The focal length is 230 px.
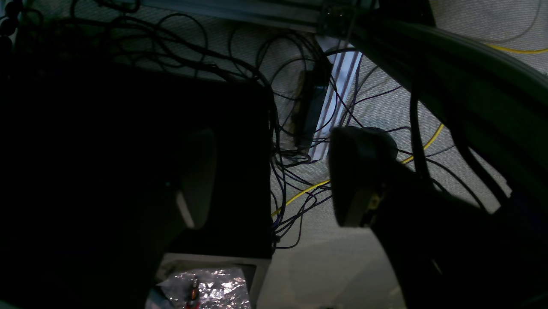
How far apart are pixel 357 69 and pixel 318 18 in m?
0.183

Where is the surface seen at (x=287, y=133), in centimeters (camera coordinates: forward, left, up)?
(69.0, -2.6, 7.0)

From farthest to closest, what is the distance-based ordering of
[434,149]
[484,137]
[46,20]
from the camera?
[434,149] → [46,20] → [484,137]

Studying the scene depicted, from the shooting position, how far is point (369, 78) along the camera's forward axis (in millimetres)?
625

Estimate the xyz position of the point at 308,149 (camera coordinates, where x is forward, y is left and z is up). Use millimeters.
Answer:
(707, -90, 23)

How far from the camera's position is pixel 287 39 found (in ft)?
1.788

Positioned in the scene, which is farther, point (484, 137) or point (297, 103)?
point (297, 103)

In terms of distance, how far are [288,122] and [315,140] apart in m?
0.096

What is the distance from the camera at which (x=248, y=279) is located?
271 mm

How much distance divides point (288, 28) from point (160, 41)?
1.029 feet

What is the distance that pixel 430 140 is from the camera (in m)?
0.747

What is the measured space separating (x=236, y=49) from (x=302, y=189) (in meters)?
0.481

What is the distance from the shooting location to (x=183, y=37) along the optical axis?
0.556 m

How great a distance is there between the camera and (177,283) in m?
0.270

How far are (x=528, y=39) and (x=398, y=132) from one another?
45.4 cm

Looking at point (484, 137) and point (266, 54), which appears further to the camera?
point (266, 54)

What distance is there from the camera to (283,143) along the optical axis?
71.0 centimetres

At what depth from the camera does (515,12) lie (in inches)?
24.68

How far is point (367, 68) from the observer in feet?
2.014

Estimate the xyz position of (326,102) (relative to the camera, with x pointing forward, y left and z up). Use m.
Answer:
(0.612, -0.124, 0.142)

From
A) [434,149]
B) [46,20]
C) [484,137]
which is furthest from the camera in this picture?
[434,149]

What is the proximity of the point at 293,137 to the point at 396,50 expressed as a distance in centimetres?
43.2
